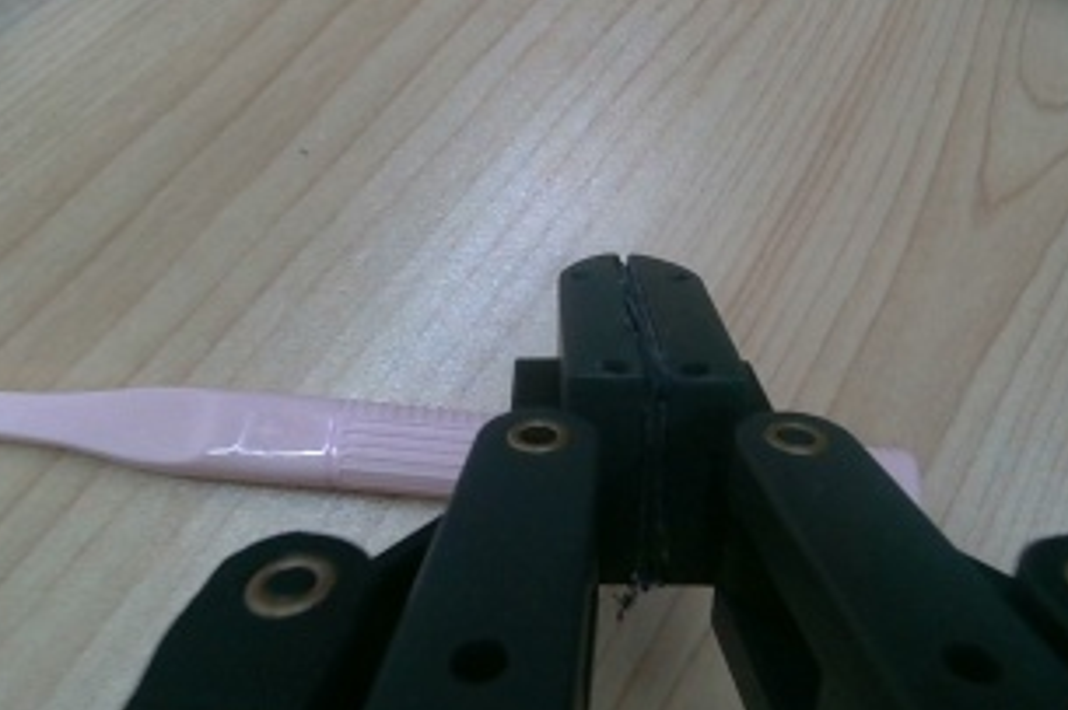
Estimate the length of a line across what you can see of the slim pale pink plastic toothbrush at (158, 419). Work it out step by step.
True size ≈ 1.2 cm
Endpoints: (155, 468), (161, 388)
Apparent size = √((161 − 155)² + (468 − 388)²) = 80 px
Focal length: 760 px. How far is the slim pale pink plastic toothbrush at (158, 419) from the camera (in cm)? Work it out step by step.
Distance = focal length × true size ÷ apparent size = 760 × 1.2 ÷ 80 = 11.4 cm
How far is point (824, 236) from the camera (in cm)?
13.5
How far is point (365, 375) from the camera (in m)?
0.12
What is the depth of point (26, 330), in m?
0.12
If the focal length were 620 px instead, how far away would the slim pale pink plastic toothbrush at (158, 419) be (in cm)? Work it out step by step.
Distance = focal length × true size ÷ apparent size = 620 × 1.2 ÷ 80 = 9.3 cm
